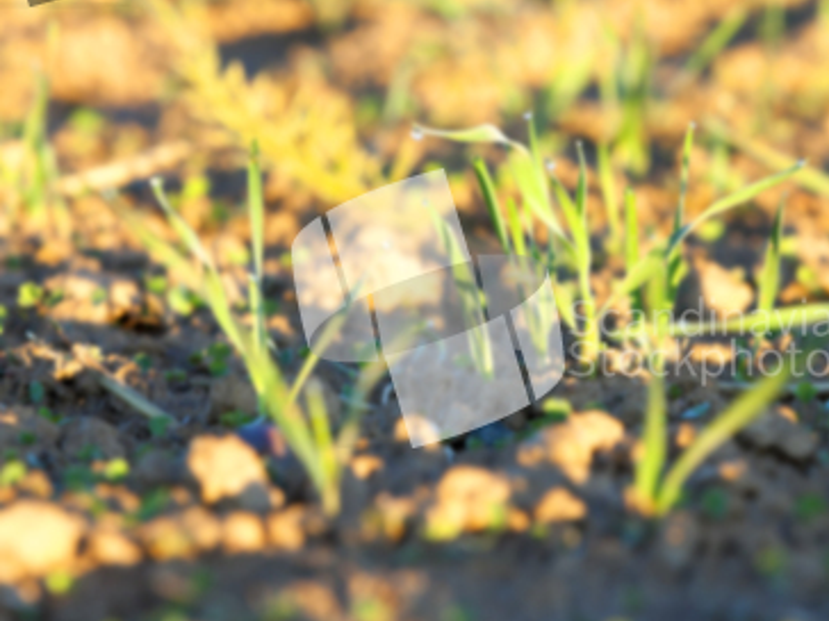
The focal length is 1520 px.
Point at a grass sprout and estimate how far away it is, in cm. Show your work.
Pixel: (258, 349)
Edges: (158, 180), (335, 512)
Size in pixels = √((335 - 158)² + (512 - 180)²) = 376 px
Actual size ≈ 9.6 cm
Depth = focal length × actual size / size in pixels = 1520 × 9.6 / 376 = 38.8 cm
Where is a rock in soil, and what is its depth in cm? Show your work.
Pixel: (94, 296)
Edges: (46, 287), (142, 301)
Size in pixels = √((142 - 46)² + (301 - 287)²) = 97 px
Actual size ≈ 2.9 cm
Depth = focal length × actual size / size in pixels = 1520 × 2.9 / 97 = 45.4 cm
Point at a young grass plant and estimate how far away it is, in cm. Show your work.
Pixel: (579, 228)
Edges: (415, 133), (684, 260)
Size in pixels = √((684 - 415)² + (260 - 133)²) = 297 px
Actual size ≈ 8.3 cm
Depth = focal length × actual size / size in pixels = 1520 × 8.3 / 297 = 42.5 cm
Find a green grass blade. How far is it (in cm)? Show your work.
Pixel: (256, 246)
Edges: (253, 142), (263, 349)
Size in pixels = √((263 - 253)² + (349 - 142)²) = 207 px
Actual size ≈ 5.7 cm
Depth = focal length × actual size / size in pixels = 1520 × 5.7 / 207 = 41.9 cm
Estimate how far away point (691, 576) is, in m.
0.35
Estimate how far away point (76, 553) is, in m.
0.35
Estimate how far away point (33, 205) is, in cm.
48.6
